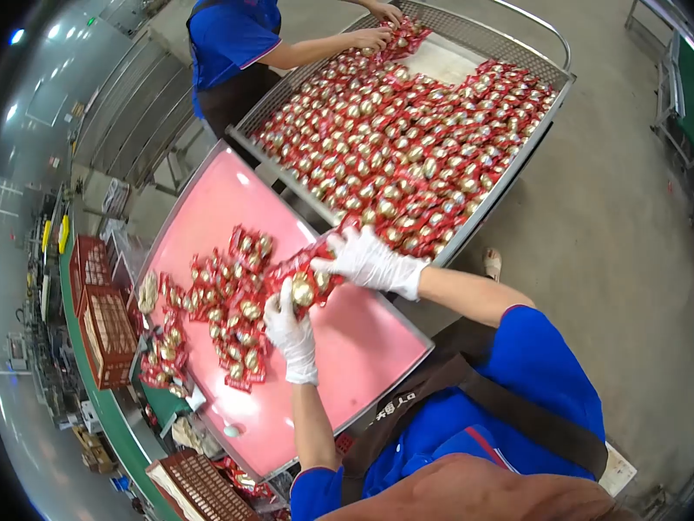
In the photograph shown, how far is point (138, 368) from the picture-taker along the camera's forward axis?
2.869ft

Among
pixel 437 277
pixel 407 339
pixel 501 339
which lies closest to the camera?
pixel 501 339

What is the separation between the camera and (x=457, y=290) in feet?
1.225

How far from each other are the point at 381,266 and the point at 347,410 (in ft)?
1.506

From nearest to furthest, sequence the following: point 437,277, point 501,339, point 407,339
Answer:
point 501,339 < point 437,277 < point 407,339

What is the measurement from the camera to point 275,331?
1.507ft

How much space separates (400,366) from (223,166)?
915mm

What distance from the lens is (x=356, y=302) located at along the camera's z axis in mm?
663

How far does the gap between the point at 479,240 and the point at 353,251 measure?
1.079 meters

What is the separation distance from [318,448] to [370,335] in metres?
0.316

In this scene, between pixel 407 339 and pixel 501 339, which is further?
pixel 407 339

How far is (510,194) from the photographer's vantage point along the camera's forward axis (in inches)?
49.85

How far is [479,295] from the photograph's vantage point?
1.181 ft

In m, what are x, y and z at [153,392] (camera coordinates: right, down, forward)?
(-1.014, 0.676, 0.982)

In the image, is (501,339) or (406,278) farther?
(406,278)

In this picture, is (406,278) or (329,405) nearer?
(406,278)

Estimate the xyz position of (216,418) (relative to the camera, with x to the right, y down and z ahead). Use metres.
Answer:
(-0.511, 0.605, 0.807)

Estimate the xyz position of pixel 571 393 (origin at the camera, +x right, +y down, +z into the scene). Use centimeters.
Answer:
(19.0, 11.5, 14.5)

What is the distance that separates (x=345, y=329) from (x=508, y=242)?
1.071 m

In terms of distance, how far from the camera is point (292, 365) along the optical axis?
0.446 metres

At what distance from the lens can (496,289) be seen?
1.146ft

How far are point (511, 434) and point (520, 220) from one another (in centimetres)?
139.4

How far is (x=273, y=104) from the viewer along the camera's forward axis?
860 mm
